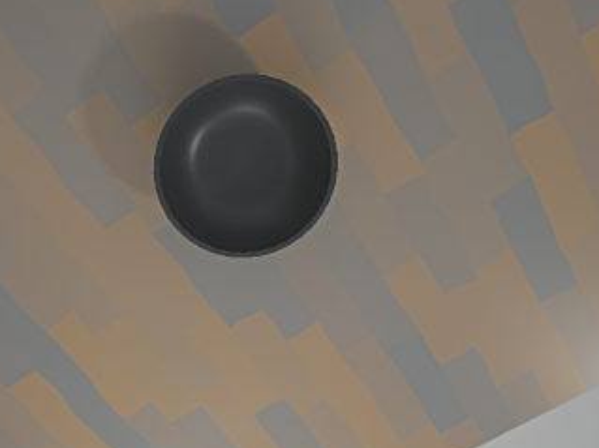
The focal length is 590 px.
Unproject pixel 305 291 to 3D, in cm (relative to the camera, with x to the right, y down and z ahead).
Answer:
(0.2, 4.1, 35.2)

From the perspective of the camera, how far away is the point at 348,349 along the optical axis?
14.55 inches

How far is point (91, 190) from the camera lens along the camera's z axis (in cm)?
31.2

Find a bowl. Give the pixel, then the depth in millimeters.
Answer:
(245, 165), 320 millimeters

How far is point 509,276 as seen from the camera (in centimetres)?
37.2

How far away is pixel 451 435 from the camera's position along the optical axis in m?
0.403

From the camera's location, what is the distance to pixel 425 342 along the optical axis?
0.377 m

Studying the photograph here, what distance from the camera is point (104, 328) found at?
337mm

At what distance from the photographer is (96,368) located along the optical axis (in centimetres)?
34.4

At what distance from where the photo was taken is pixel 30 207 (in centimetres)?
30.9
